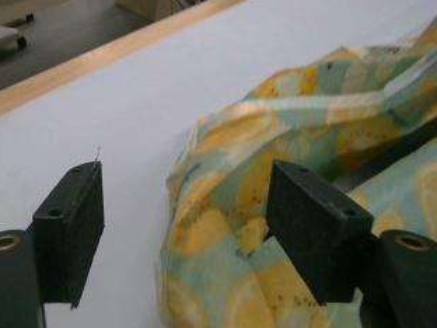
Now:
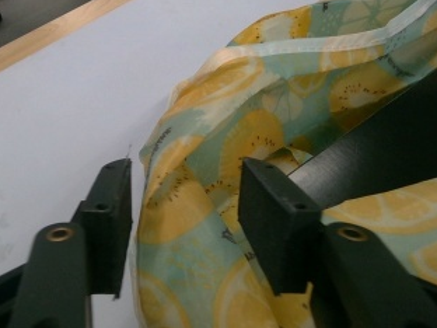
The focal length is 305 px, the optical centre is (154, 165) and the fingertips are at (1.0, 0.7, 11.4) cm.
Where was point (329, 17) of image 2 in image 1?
[333, 75]
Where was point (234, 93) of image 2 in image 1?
[253, 139]
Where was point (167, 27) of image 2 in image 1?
[188, 68]
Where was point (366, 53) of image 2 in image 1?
[366, 111]
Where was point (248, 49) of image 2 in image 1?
[266, 103]
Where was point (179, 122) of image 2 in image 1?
[207, 160]
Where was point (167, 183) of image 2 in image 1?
[195, 208]
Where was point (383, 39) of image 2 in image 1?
[380, 100]
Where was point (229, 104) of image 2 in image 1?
[248, 148]
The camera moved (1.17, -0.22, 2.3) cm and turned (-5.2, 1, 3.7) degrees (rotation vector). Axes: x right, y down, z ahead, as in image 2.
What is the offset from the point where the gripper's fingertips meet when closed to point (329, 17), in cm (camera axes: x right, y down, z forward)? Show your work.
Same point in image 1: (333, 75)
Lens distortion: small, but the shift is too small to rely on once the turn is undone
Depth by eye ≈ 15.7 cm
Right of the camera = (x − centre x) × depth ÷ focal length = (329 − 154) × 15.7 ÷ 305 = 9.0 cm
Down from the camera = (y − centre y) × depth ÷ focal length = (17 − 165) × 15.7 ÷ 305 = -7.6 cm
Offset = (right, down, depth) − fingertips = (9.0, -7.6, 15.7) − (1.0, 0.7, 11.4) = (8.0, -8.3, 4.3) cm
Would the fingertips close on that exact spot? no
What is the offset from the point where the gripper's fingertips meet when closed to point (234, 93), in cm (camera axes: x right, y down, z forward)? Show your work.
Same point in image 1: (253, 139)
Lens distortion: small
Without the rotation = (253, 139) rotated by (5.2, -1, -3.7) degrees = (246, 105)
Parallax in x = 246 − 234 = 12 px
Pixels from centre = 246 − 154 = 92 px
Depth = (focal length × move right − pixels from centre × move ahead) ÷ parallax = (305 × 1.17 − 92 × 2.3) ÷ 12 = (356.85 − 211.6) ÷ 12 = 145.25 ÷ 12 = 12.1 cm
Right of the camera = (x − centre x) × depth ÷ focal length = (234 − 154) × 12.1 ÷ 305 = 3.2 cm
Down from the camera = (y − centre y) × depth ÷ focal length = (93 − 165) × 12.1 ÷ 305 = -2.9 cm
Offset = (right, down, depth) − fingertips = (3.2, -2.9, 12.1) − (1.0, 0.7, 11.4) = (2.2, -3.6, 0.7) cm
Would the fingertips close on that exact spot? no
